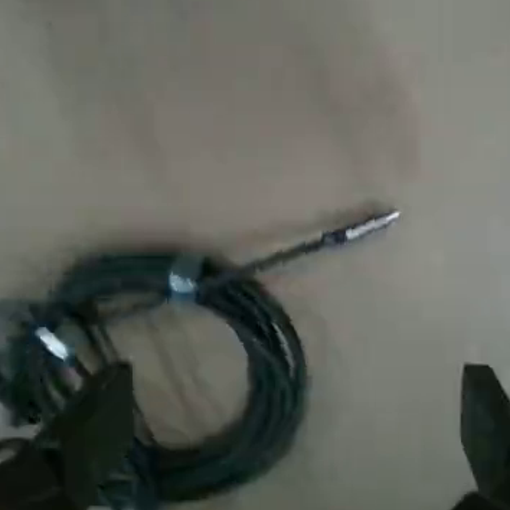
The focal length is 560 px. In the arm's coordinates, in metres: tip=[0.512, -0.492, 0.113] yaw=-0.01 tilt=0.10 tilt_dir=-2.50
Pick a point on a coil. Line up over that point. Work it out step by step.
Coil: pixel (162, 334)
Where the gripper would land: (334, 258)
Gap right in the picture: about -0.085 m
Gap up in the picture: about -0.041 m
Picture right, in the arm's axes = (cos(yaw), sin(yaw)) = (cos(-0.01), sin(-0.01)) = (1.000, -0.010)
Picture up, in the arm's axes = (-sin(yaw), cos(yaw)) = (0.010, 1.000)
Move = gap right * picture right + gap up * picture up = -0.085 * (1.000, -0.010) + (-0.041) * (0.010, 1.000) = (-0.085, -0.040) m
Target = tip + move = (0.512, -0.492) + (-0.085, -0.040) = (0.427, -0.532) m
Distance to move = sqrt((-0.085)^2 + (-0.040)^2) = 0.094 m
Lined up to begin with (within 0.02 m)? 0.094 >= 0.02, so no
